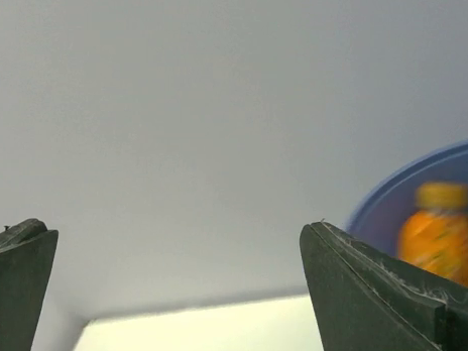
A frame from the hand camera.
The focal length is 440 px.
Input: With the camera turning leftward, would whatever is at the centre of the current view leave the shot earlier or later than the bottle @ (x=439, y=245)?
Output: Later
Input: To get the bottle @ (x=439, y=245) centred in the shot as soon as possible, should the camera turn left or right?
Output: Right
